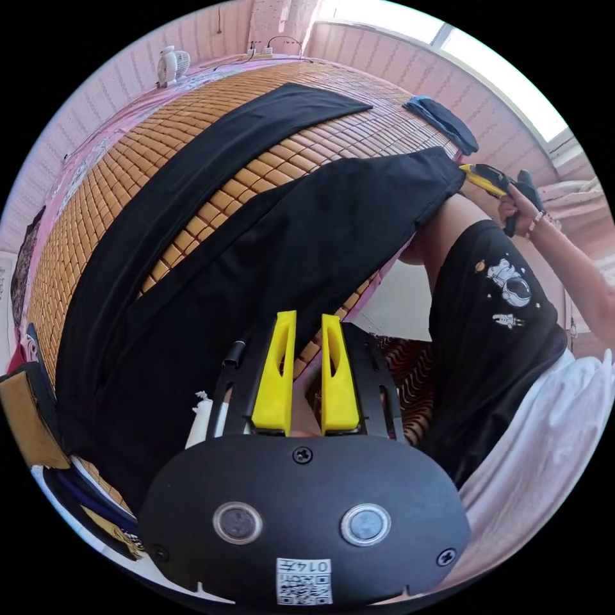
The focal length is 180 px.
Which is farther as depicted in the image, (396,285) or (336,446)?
(396,285)

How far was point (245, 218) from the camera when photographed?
0.660 feet

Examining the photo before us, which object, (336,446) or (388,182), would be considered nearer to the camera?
(336,446)

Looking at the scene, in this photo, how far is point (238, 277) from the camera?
19.4 cm

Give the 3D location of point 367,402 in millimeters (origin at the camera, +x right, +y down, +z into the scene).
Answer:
(24, 36, 67)

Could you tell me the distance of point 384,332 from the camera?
2.874ft

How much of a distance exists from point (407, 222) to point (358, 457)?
0.297m

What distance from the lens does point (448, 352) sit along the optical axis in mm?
215

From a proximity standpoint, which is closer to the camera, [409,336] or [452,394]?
[452,394]

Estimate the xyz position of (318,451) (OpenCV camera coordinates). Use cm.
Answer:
(0.3, 4.3, 4.7)

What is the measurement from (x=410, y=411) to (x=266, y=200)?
40.5 centimetres

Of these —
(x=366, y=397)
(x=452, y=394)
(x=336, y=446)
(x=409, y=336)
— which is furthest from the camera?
(x=409, y=336)

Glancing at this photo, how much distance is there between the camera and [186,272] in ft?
0.614

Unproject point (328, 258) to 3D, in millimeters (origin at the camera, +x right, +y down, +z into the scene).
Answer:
(24, -66, 209)

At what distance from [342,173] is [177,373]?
355mm

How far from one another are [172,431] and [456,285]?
1.472 ft

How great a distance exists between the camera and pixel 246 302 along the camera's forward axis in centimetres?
19.3

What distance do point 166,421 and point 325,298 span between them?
263 millimetres

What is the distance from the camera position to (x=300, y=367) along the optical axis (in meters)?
0.204

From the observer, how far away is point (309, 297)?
0.203 m

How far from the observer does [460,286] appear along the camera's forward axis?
0.206m

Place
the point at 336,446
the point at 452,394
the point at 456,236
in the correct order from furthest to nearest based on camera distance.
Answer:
1. the point at 456,236
2. the point at 452,394
3. the point at 336,446

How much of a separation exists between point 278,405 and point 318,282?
0.159 metres
